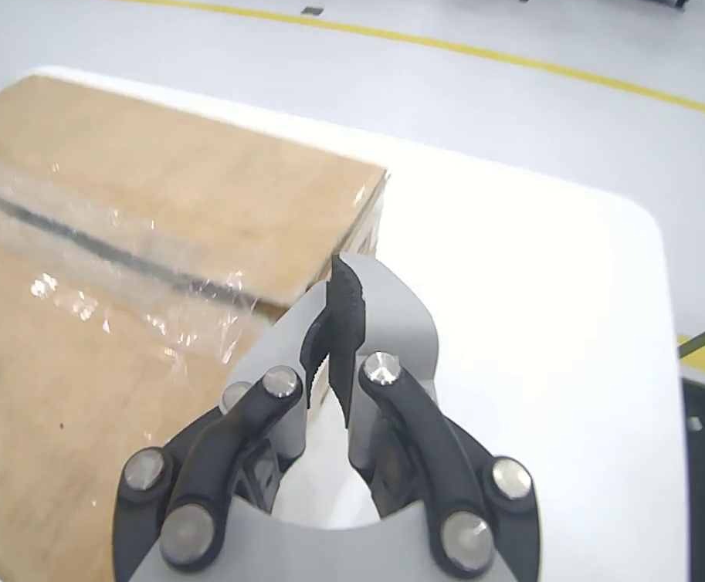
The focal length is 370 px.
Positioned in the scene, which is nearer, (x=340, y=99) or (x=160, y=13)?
(x=340, y=99)

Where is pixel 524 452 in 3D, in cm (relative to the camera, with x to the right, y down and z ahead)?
(13.3, 12.7, 29.2)

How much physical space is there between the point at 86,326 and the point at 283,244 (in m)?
0.095

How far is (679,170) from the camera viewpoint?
1.444m

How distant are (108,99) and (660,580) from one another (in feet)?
1.722

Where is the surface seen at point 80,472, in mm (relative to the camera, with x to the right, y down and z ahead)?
(-100, 66, 127)

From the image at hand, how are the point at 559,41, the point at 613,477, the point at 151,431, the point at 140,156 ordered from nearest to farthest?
1. the point at 151,431
2. the point at 140,156
3. the point at 613,477
4. the point at 559,41

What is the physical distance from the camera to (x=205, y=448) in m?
0.069

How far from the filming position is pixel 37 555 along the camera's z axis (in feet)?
0.372

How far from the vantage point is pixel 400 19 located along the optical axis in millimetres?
2029

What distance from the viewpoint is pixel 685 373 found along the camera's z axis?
0.969 m

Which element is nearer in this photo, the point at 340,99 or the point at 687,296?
the point at 687,296

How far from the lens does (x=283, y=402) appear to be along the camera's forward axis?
0.081m

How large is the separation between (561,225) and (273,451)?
1.425ft

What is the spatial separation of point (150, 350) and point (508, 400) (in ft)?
0.909

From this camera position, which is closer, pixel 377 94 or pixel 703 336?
pixel 703 336

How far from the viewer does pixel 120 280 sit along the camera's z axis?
0.169 metres

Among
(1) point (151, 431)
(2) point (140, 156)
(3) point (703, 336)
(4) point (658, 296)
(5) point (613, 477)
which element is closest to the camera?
(1) point (151, 431)

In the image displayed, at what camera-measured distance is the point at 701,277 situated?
116.7cm

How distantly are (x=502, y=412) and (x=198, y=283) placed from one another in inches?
10.26

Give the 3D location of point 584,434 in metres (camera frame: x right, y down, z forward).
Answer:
(0.186, 0.117, 0.300)

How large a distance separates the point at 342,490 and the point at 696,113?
2.376 meters

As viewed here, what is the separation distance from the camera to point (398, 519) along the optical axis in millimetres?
62
